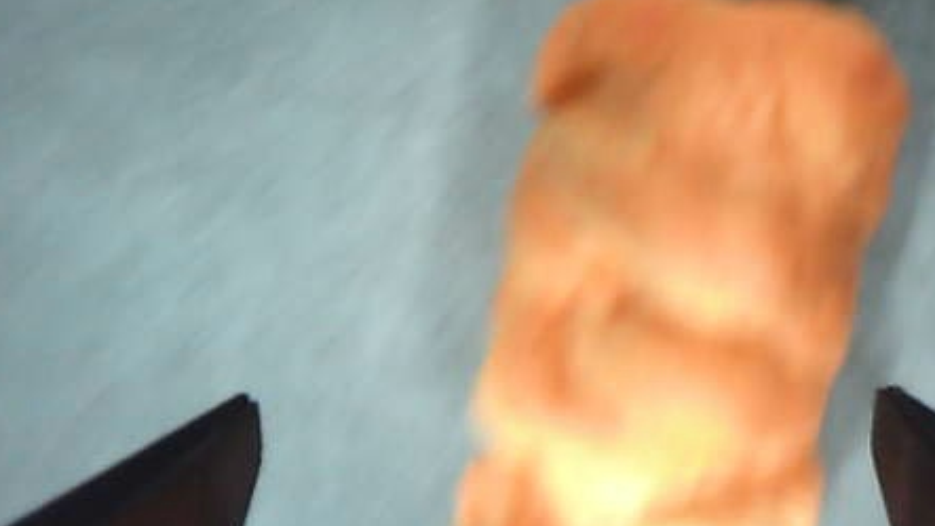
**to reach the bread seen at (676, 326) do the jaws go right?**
Yep

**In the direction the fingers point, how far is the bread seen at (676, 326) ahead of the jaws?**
0.9 centimeters

